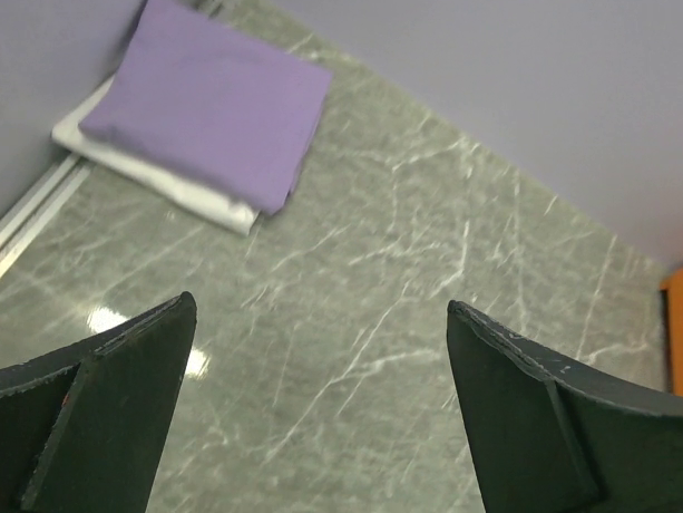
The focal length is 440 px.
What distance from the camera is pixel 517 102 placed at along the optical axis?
0.676 m

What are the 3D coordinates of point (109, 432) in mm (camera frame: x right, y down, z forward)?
(-51, 38, 94)

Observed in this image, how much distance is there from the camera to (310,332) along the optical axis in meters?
0.507

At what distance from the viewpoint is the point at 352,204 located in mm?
597

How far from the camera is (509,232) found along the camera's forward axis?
2.315ft

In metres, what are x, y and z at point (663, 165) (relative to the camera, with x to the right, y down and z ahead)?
(0.505, -0.142, 0.681)

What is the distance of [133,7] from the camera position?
0.481 m

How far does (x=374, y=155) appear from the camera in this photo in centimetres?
64.7

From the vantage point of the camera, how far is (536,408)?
82 millimetres

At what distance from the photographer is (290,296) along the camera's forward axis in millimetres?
513

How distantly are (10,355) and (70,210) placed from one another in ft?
0.498

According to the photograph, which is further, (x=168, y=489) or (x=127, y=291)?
(x=127, y=291)

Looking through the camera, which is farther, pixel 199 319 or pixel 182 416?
pixel 199 319

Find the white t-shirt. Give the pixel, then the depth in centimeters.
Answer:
[172, 178], 48.0 centimeters

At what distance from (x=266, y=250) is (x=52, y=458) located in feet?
1.477

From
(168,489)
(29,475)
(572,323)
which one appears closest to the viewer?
(29,475)

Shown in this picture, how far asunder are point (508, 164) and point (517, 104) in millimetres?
119

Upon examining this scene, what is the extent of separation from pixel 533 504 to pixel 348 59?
0.714m
